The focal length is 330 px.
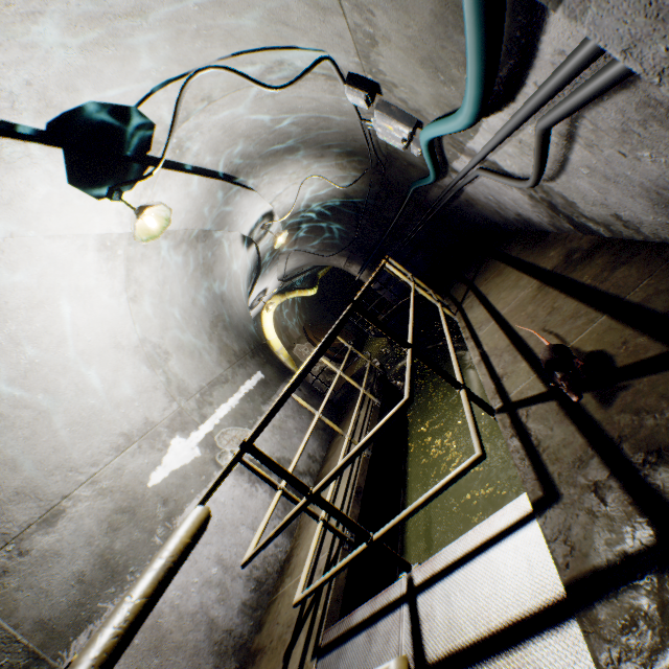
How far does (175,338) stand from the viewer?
16.5ft

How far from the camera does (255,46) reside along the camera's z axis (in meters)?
2.48

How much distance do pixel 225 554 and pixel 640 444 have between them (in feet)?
12.8

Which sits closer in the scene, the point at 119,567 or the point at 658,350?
the point at 658,350

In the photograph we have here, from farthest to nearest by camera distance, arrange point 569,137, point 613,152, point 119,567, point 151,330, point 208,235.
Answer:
point 208,235 → point 151,330 → point 119,567 → point 569,137 → point 613,152

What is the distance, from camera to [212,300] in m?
6.08

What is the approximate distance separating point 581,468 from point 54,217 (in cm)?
414

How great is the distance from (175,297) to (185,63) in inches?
127

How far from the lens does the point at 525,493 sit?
1652mm

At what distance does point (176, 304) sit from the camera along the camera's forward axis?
5125 mm

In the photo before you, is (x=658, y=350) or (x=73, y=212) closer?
(x=658, y=350)

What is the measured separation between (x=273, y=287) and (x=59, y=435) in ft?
29.2

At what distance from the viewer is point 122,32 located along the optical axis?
6.97 feet

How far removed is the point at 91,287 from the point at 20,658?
10.3 ft

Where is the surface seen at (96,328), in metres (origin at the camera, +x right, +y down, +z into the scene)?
(-2.74, -0.07, 3.86)

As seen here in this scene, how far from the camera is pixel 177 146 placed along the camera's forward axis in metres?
3.68

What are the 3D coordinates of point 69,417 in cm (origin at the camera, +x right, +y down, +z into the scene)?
(-272, 85, 343)

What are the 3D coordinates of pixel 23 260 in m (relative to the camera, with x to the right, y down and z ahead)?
(-2.78, -0.66, 2.99)

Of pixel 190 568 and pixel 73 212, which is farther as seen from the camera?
pixel 190 568

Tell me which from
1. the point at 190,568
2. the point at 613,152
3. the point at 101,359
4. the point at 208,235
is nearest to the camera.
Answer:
the point at 613,152

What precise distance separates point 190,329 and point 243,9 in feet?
13.9

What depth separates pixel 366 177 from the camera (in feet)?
22.1

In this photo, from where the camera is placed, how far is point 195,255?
5.46 metres
